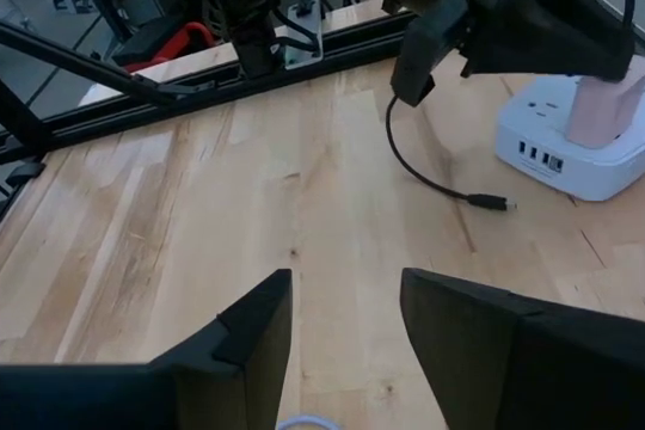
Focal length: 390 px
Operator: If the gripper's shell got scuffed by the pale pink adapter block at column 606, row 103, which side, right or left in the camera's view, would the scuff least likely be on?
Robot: left
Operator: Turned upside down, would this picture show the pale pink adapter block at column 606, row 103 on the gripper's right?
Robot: no
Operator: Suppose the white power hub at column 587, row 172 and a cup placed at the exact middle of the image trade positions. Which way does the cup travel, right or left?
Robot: right
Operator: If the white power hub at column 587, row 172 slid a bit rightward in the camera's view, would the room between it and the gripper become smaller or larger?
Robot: larger
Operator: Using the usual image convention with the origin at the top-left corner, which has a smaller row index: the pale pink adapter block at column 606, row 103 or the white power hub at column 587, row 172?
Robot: the pale pink adapter block
